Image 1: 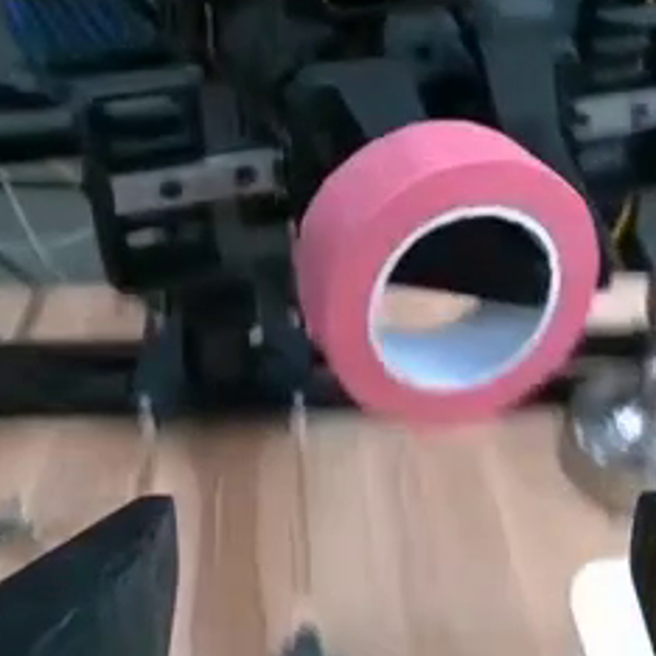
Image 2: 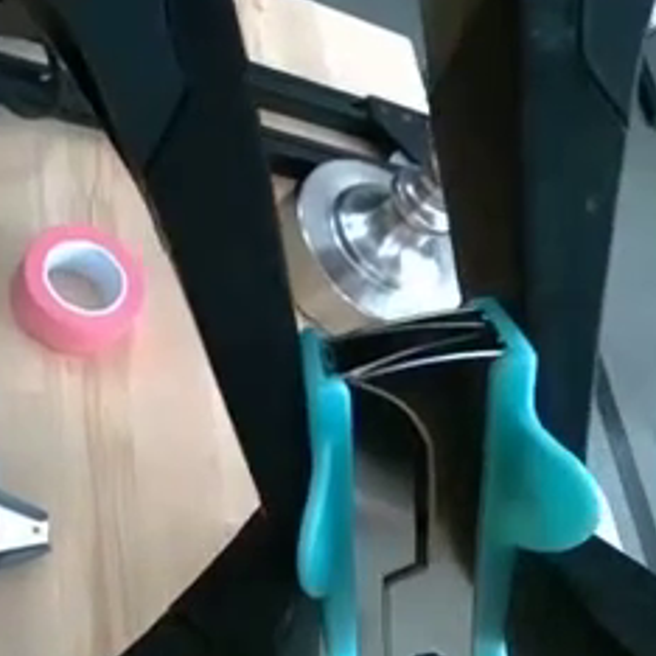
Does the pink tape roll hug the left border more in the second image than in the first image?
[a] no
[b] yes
b
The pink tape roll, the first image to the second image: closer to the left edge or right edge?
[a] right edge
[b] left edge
b
